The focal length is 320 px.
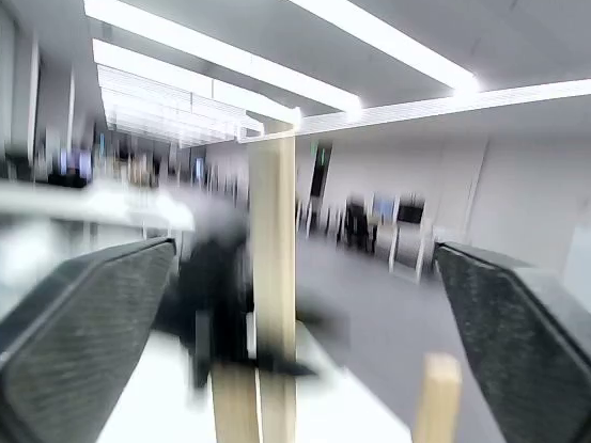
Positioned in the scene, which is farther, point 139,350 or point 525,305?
point 139,350

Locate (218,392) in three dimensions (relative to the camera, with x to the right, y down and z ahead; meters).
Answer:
(-0.053, 0.119, 0.227)

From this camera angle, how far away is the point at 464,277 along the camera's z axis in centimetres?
8.1

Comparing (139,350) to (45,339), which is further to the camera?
(139,350)

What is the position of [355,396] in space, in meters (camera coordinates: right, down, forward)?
(0.119, 0.348, 0.633)

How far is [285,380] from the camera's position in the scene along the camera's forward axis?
8.28 inches

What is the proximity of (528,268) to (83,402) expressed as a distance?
0.09 meters

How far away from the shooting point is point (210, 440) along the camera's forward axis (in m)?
0.47

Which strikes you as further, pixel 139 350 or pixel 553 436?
pixel 139 350

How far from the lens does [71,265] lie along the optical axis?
6.6cm

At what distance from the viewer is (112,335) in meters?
0.07

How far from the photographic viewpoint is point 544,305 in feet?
0.19

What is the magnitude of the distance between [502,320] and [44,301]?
0.09 metres

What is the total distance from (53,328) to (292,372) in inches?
7.11

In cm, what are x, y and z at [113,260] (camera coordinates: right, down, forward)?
(-3.9, 0.9, 7.1)

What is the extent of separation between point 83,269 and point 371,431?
61.5 cm

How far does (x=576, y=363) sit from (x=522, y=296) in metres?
0.01

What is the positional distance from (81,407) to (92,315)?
16 mm

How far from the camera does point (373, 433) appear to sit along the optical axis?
0.54 meters

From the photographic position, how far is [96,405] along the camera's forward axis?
64 mm

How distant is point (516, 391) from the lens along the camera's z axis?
62 mm
